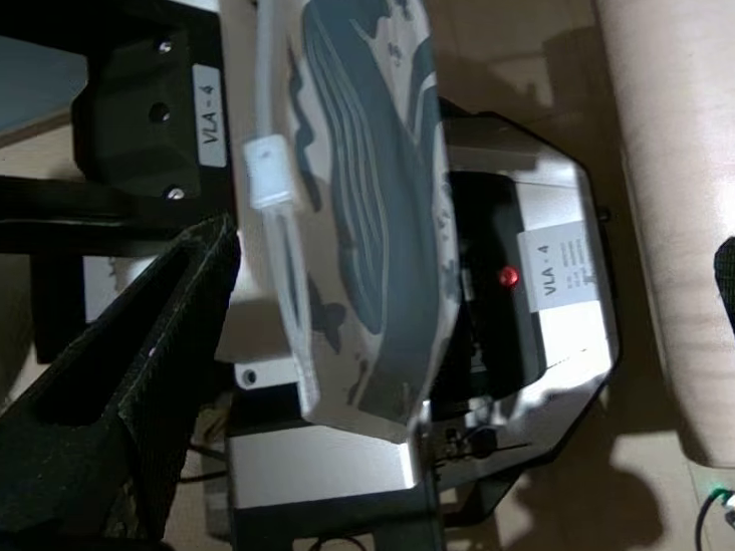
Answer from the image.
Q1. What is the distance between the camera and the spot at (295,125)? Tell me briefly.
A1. Its depth is about 0.124 m.

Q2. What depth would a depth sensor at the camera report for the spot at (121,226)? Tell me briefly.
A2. About 0.220 m.

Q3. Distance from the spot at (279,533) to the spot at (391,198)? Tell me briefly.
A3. The distance is about 0.369 m.

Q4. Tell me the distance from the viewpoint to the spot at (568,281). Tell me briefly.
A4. Somewhere near 0.765 m.

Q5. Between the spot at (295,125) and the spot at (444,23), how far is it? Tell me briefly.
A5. About 1.105 m.

